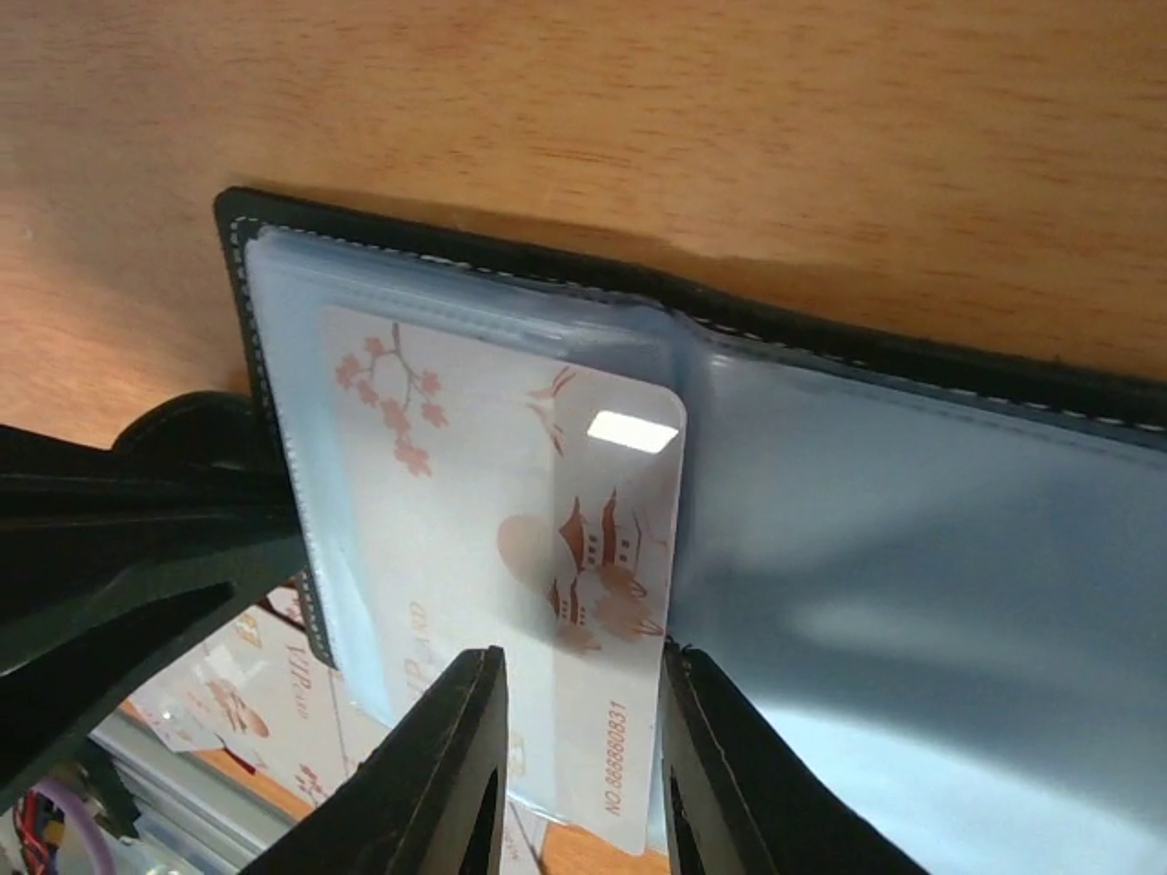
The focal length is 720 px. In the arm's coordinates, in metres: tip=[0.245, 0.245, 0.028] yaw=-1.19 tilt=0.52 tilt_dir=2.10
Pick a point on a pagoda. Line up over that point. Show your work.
Pagoda: pixel (611, 511)
Going straight down, the gripper lands at: (597, 666)
Error right in the image ~ 0.001 m
Error up in the image ~ 0.027 m
Image right, in the arm's axes = (cos(yaw), sin(yaw)) = (cos(-1.19), sin(-1.19)) = (0.372, -0.928)
Image up, in the arm's axes = (-sin(yaw), cos(yaw)) = (0.928, 0.372)
Move = error right * image right + error up * image up = 0.001 * (0.372, -0.928) + 0.027 * (0.928, 0.372) = (0.025, 0.009) m
Target = tip + move = (0.245, 0.245) + (0.025, 0.009) = (0.270, 0.254) m
Length of the move = sqrt(0.025**2 + 0.009**2) = 0.027 m
Lined up before moving (within 0.02 m)? 0.027 >= 0.02, so no
